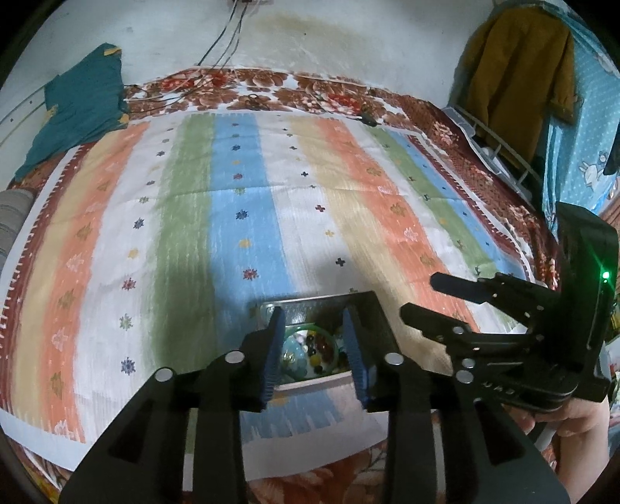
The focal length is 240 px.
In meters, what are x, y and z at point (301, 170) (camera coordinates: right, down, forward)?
(-0.028, -0.188, 0.499)

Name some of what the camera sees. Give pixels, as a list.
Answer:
- small green light (605, 275)

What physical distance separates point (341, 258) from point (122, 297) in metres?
0.341

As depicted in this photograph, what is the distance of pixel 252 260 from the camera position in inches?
13.51

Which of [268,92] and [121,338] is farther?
[268,92]

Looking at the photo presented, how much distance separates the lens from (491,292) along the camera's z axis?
0.507 feet

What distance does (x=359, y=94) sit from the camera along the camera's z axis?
0.871 metres

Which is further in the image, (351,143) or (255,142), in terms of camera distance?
(351,143)

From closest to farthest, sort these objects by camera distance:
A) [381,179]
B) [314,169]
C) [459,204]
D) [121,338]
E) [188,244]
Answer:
[121,338] → [188,244] → [314,169] → [381,179] → [459,204]

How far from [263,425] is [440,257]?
437 millimetres

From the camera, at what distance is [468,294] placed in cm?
17.0

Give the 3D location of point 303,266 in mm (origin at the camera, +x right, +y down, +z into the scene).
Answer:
(-17, 16, 358)

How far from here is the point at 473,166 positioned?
855 mm

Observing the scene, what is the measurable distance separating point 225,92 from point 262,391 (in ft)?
3.097

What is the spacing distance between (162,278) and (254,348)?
270 mm

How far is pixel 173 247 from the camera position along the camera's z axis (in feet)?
1.034

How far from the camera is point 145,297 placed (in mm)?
259

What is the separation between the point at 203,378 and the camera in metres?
0.068
